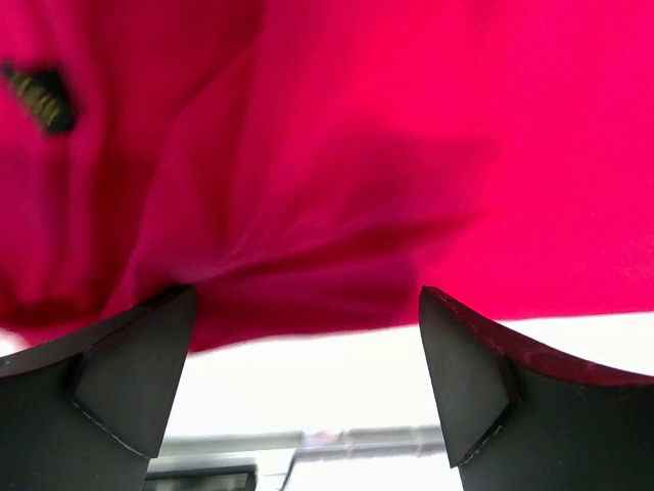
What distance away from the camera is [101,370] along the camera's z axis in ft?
0.289

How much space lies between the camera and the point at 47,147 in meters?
0.111

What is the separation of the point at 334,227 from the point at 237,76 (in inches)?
2.22

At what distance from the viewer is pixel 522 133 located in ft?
0.429

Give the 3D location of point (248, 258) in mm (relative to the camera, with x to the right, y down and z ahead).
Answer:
(-24, 3, 138)

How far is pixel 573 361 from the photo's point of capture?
7.9cm

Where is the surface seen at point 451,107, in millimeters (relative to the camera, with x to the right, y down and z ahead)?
(40, -43, 122)

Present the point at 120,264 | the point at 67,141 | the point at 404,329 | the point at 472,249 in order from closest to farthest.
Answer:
the point at 67,141 → the point at 120,264 → the point at 472,249 → the point at 404,329

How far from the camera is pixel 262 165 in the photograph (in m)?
0.120

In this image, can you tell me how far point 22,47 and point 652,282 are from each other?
0.248 meters

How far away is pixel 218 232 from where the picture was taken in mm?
130

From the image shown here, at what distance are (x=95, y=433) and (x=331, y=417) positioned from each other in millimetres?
176

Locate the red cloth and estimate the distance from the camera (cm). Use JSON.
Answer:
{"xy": [336, 153], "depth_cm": 12.3}

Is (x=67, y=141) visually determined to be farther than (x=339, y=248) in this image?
No

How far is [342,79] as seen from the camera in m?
0.110

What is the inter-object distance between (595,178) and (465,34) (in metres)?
0.078

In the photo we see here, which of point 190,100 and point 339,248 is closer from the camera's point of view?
point 190,100

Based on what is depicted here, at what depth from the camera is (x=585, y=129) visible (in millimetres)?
132
